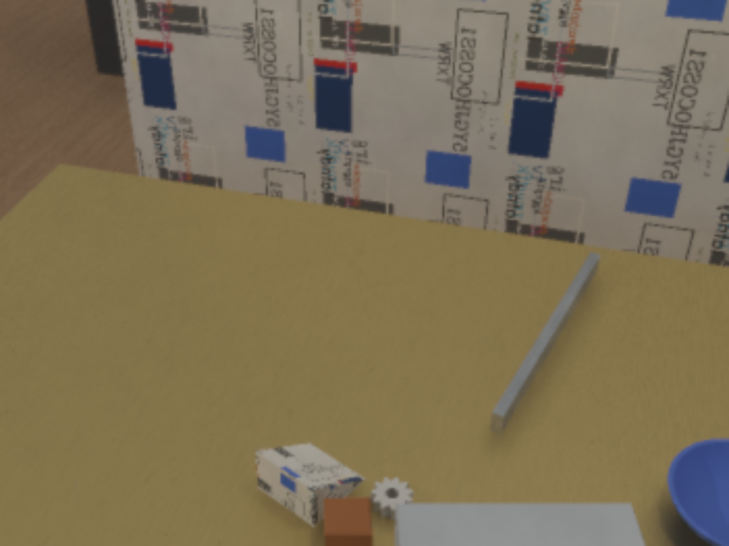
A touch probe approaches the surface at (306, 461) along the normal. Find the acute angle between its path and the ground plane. 55 deg
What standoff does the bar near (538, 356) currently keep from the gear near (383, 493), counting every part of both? 0.08 m
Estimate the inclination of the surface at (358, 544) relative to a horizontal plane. 88 deg
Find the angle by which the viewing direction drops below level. 37 deg
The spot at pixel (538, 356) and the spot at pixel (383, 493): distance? 0.17 m
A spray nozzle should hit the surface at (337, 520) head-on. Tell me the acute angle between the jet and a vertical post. 1 deg
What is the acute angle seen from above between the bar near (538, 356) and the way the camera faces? 28 deg
